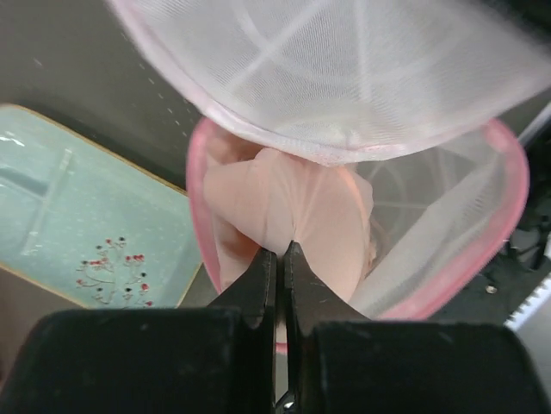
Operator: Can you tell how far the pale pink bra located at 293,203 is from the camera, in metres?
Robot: Its depth is about 0.154 m.
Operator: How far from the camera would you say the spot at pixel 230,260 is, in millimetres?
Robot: The camera is 161 mm from the spot at pixel 230,260.
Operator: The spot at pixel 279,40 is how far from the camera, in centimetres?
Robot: Maybe 14.1 cm.
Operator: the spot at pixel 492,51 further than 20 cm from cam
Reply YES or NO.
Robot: NO
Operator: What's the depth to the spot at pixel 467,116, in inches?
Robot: Looks like 5.4 in.
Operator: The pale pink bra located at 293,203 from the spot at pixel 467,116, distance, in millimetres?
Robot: Close to 81 mm.
